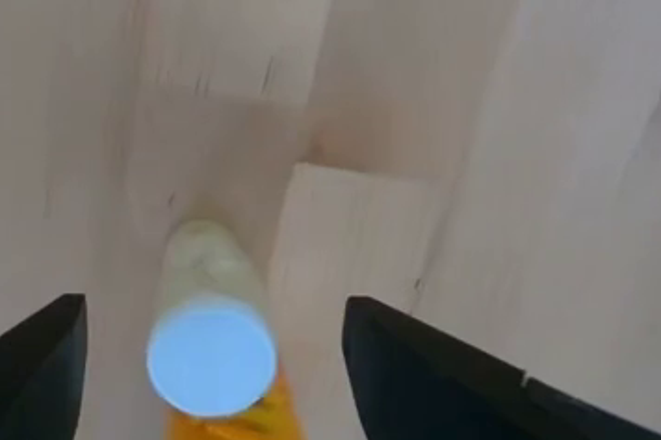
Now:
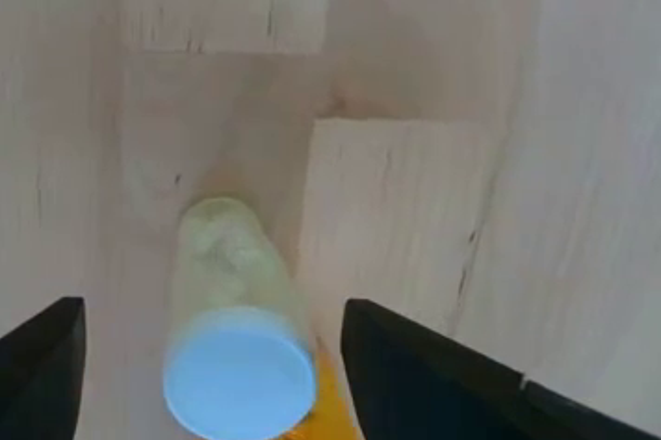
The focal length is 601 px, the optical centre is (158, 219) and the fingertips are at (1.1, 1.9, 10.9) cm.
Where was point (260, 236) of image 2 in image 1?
[239, 253]
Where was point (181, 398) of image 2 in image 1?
[161, 371]
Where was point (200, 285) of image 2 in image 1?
[184, 288]
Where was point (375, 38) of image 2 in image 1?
[352, 99]
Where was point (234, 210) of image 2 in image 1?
[217, 232]
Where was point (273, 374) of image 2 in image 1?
[243, 357]
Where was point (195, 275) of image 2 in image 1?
[180, 280]
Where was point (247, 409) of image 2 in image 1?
[216, 378]
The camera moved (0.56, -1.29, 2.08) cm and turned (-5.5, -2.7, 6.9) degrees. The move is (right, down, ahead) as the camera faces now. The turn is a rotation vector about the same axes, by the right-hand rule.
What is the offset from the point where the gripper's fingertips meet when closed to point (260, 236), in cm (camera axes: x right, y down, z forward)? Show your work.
Same point in image 1: (239, 253)
Lens distortion: small
Corrected for the turn = (239, 253) rotated by (5.5, 2.7, -6.9) degrees = (268, 184)
Parallax in y = 184 − 236 = -52 px
Pixels from centre = 184 − 219 = -35 px
Depth = (focal length × move down − pixels from centre × move ahead) ÷ parallax = (601 × (-1.29) − (-35) × 2.08) ÷ (-52) = (-775.29 − (-72.8)) ÷ (-52) = -702.49 ÷ (-52) = 13.5 cm
Right of the camera = (x − centre x) × depth ÷ focal length = (260 − 158) × 13.5 ÷ 601 = 2.3 cm
Down from the camera = (y − centre y) × depth ÷ focal length = (236 − 219) × 13.5 ÷ 601 = 0.4 cm
From the fingertips = (right, down, depth) − fingertips = (2.3, 0.4, 13.5) − (1.1, 1.9, 10.9) = (1.2, -1.5, 2.6) cm
Between the fingers? no
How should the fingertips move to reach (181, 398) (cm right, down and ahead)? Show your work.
Same point in image 1: (161, 371)
Lens distortion: small
Corrected for the turn = (161, 371) rotated by (5.5, 2.7, -6.9) degrees = (203, 308)
Parallax in y = 308 − 398 = -90 px
Pixels from centre = 308 − 219 = 89 px
Depth = (focal length × move down − pixels from centre × move ahead) ÷ parallax = (601 × (-1.29) − 89 × 2.08) ÷ (-90) = (-775.29 − 185.12) ÷ (-90) = -960.41 ÷ (-90) = 10.7 cm
Right of the camera = (x − centre x) × depth ÷ focal length = (181 − 158) × 10.7 ÷ 601 = 0.4 cm
Down from the camera = (y − centre y) × depth ÷ focal length = (398 − 219) × 10.7 ÷ 601 = 3.2 cm
From the fingertips = (right, down, depth) − fingertips = (0.4, 3.2, 10.7) − (1.1, 1.9, 10.9) = (-0.7, 1.3, -0.2) cm
Between the fingers? maybe
